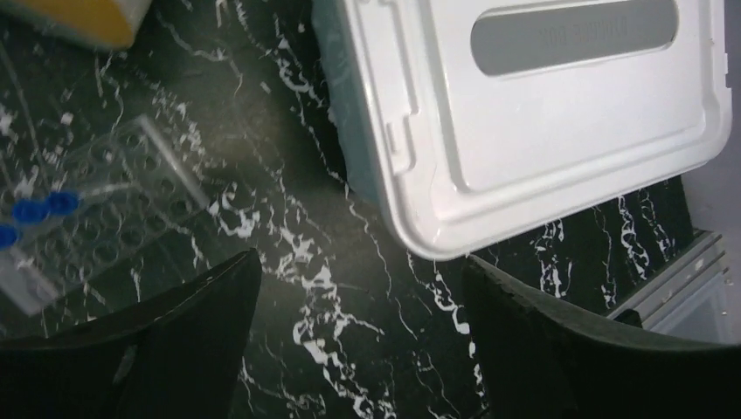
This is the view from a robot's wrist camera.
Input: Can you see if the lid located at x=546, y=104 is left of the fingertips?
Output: No.
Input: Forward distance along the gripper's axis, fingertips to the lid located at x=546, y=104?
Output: 4.2 inches.
